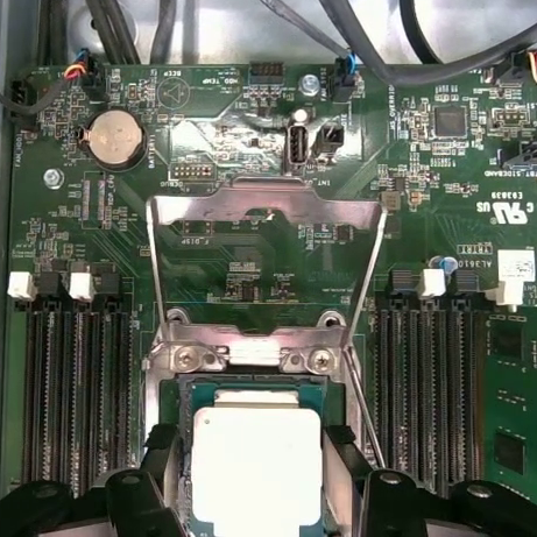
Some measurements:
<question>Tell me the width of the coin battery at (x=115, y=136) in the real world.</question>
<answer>About 2.3 cm</answer>
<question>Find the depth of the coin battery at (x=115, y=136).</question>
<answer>About 16.6 cm</answer>
